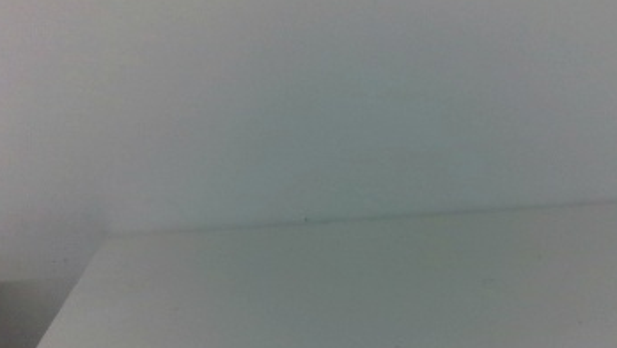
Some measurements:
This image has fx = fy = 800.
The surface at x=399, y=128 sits 624 mm from the camera.
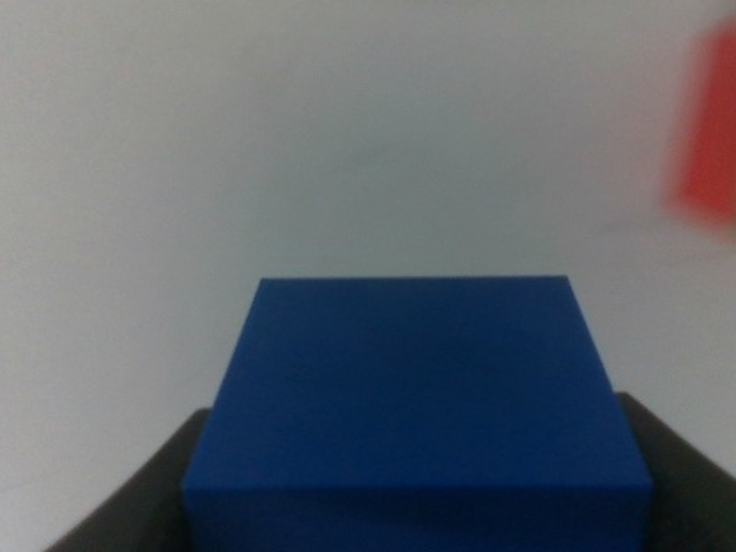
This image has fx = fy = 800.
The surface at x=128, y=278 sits 256 mm from the camera.
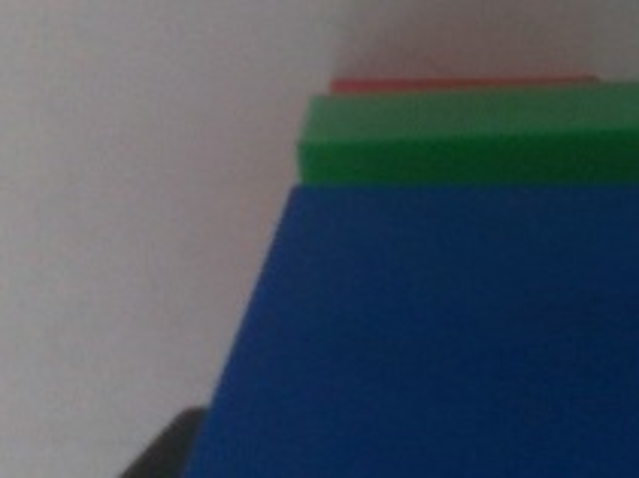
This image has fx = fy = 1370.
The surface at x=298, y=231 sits 148 mm from the camera.
